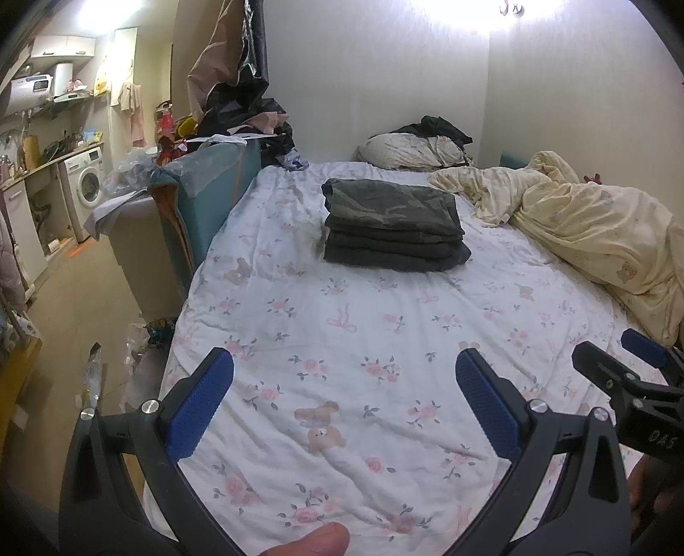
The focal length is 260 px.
[request] I want to know how far the teal padded board located at (205, 201) is from the camera. A rough figure will do.
[reply] 49 cm
[request] What's the range from the camera to point (270, 322)? A rough figure will do.
[reply] 39 cm
[request] Is it the case that point (361, 501) lies farther from the camera than the floral bedsheet located at (364, 342)? (yes/no)
[reply] no
[request] Give me the range from the camera to point (133, 363). A rough figure will do.
[reply] 64 cm
[request] How far does the teal padded board located at (205, 201) sit from point (270, 322)? A rough figure will do.
[reply] 31 cm
[request] Which is closer to where the photo was taken from, point (484, 180) or point (142, 239)?
[reply] point (142, 239)
[request] Which one is more distant from the lens: point (295, 104) or point (529, 200)?
[reply] point (295, 104)
